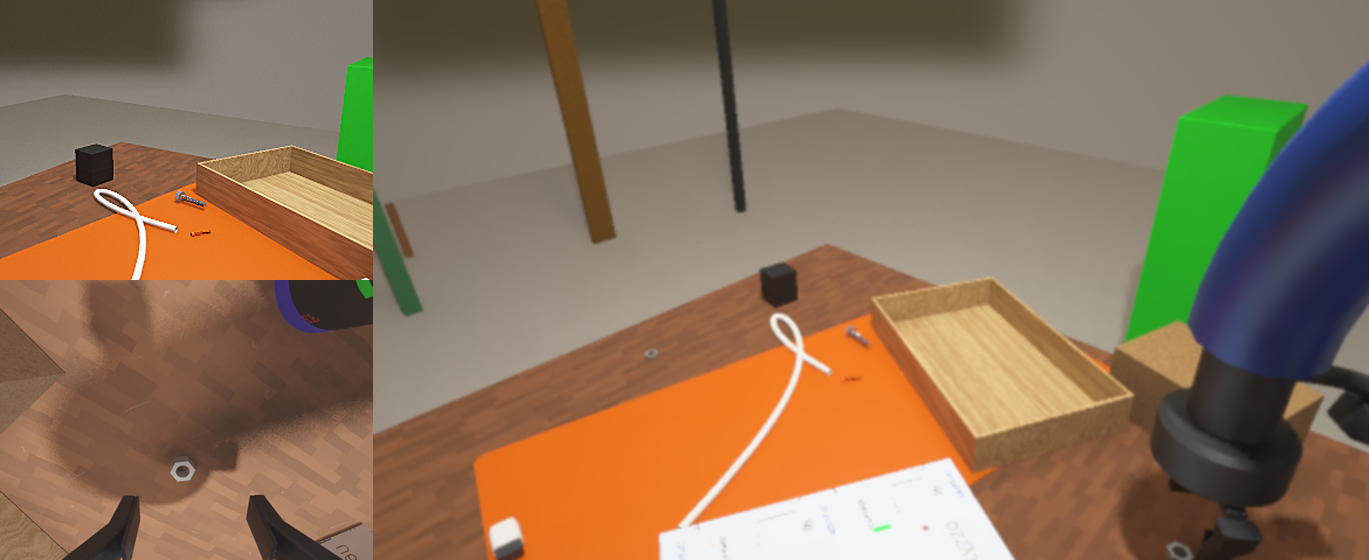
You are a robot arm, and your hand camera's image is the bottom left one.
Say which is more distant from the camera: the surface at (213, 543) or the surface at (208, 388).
surface at (213, 543)

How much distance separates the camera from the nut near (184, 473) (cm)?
14.7

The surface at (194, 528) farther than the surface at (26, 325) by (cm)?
5.6

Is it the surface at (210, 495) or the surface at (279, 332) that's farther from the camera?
surface at (210, 495)

